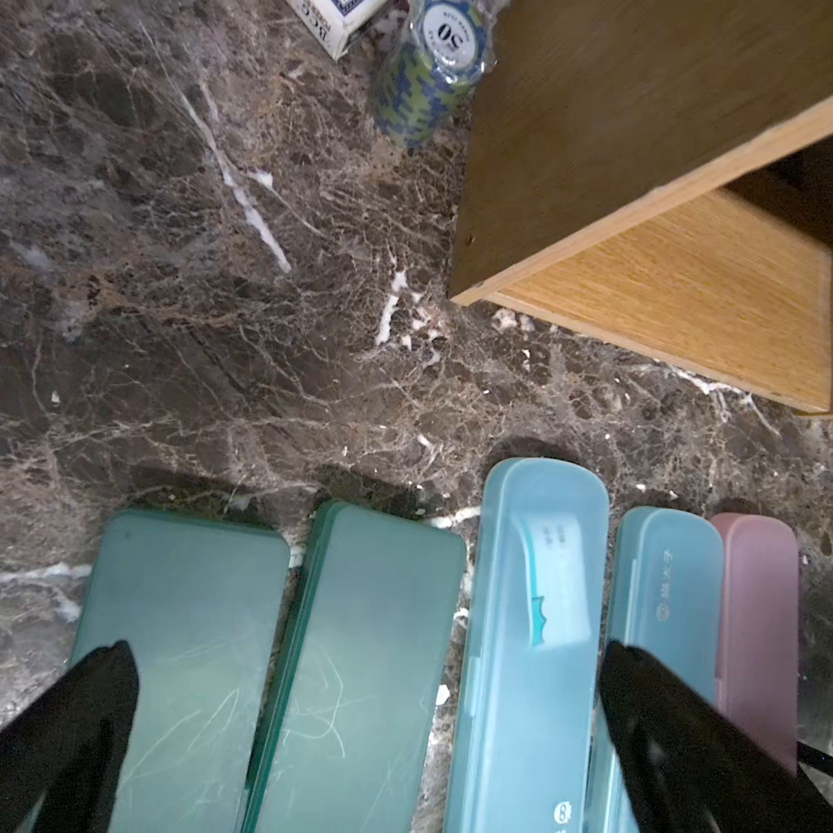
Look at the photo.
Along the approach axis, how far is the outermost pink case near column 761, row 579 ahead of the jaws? 158mm.
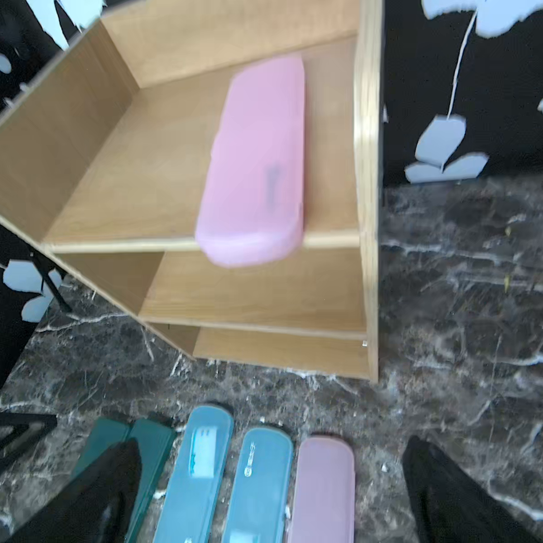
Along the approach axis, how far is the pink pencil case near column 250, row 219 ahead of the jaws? 118mm.
